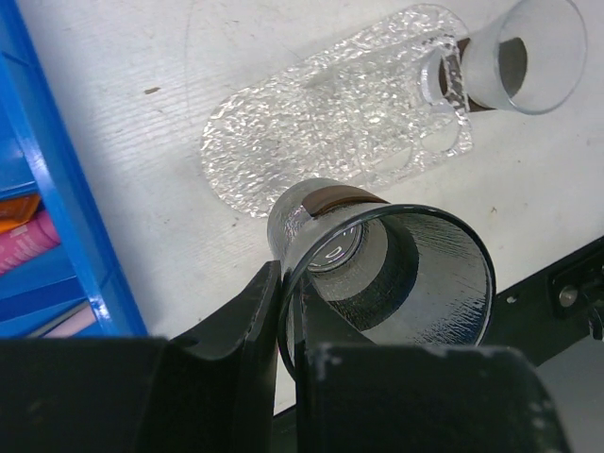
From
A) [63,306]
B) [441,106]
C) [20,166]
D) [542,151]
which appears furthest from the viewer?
[542,151]

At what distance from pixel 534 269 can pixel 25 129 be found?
0.53 meters

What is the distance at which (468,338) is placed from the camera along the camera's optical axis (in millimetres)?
145

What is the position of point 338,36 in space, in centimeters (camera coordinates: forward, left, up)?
(33.2, -3.5, 17.5)

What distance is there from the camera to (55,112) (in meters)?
0.28

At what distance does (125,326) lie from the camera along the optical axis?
0.948ft

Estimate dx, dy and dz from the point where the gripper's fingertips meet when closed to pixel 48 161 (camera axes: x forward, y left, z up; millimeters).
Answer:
(79, 152, 60)

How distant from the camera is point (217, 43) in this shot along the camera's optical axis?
30.7cm

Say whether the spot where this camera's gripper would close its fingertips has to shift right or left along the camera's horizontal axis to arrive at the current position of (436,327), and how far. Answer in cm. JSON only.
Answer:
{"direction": "right", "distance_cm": 6.3}

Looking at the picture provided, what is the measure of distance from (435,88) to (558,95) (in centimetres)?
9.8

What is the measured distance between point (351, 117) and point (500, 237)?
9.29 inches

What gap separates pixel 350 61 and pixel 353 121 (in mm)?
53

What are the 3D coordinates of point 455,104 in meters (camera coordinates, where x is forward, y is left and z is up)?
(0.325, -0.137, 0.111)

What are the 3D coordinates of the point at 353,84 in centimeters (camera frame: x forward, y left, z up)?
(34.5, -5.0, 13.6)

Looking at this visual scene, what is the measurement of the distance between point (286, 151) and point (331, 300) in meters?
0.19

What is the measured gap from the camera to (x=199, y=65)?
1.006 feet

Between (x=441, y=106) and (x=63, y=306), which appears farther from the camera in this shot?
(x=441, y=106)

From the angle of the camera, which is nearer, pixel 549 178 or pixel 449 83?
pixel 449 83

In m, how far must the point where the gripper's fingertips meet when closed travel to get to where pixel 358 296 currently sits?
0.06

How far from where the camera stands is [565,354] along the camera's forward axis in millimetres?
514

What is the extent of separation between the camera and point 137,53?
29.2cm

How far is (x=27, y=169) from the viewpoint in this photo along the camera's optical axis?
0.927ft

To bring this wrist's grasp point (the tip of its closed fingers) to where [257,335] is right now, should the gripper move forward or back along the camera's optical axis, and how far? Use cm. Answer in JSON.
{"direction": "back", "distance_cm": 7.1}

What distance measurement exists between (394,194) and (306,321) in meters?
0.32

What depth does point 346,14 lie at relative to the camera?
330 mm

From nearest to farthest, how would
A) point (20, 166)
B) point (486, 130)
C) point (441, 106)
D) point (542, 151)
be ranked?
point (20, 166)
point (441, 106)
point (486, 130)
point (542, 151)

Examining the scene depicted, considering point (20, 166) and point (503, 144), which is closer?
point (20, 166)
